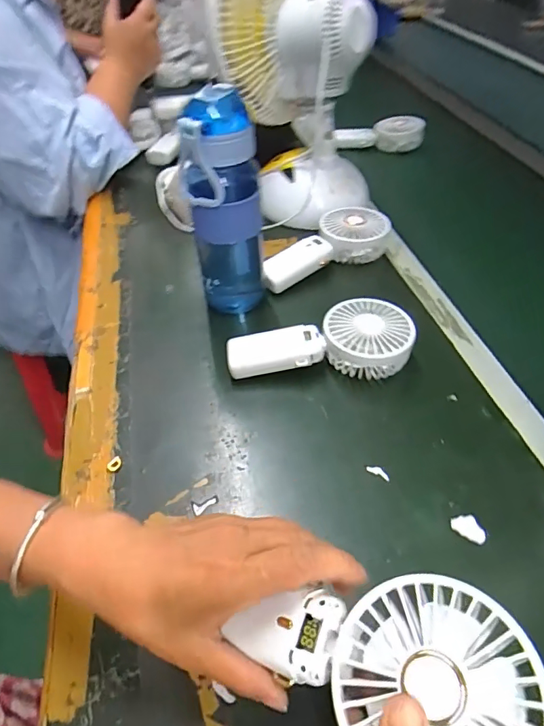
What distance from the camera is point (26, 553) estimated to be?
0.263 m

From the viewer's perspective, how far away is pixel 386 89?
126.8cm

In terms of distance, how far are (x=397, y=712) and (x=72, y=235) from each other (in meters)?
0.848

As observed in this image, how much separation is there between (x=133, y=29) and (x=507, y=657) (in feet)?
3.210

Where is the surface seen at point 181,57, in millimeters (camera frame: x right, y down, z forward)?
(-236, -796, 1228)

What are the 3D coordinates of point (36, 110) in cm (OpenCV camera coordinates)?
(-33.8, -36.3, 67.7)

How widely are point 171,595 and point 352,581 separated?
0.304ft

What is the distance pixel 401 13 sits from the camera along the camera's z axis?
1.899 metres

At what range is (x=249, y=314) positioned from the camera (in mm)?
557

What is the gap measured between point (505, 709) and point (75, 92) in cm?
90.9

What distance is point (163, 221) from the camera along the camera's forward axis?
0.727 meters

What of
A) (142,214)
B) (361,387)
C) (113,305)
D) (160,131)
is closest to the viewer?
(361,387)

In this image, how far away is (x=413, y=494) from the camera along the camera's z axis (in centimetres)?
38.9

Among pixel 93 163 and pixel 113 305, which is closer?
pixel 113 305

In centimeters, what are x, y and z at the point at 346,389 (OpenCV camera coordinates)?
(7.3, 2.6, 46.6)

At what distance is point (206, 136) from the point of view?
1.345ft

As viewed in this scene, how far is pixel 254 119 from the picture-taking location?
65.9 centimetres

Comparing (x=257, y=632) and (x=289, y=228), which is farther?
(x=289, y=228)

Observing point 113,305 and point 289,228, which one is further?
point 289,228

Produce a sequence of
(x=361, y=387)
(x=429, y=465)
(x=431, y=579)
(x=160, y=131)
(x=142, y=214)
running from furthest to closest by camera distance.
(x=160, y=131) → (x=142, y=214) → (x=361, y=387) → (x=429, y=465) → (x=431, y=579)

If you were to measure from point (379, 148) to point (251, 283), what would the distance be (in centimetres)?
58.1

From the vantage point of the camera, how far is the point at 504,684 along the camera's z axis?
19.4 cm

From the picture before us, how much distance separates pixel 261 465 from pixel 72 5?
4.770 ft
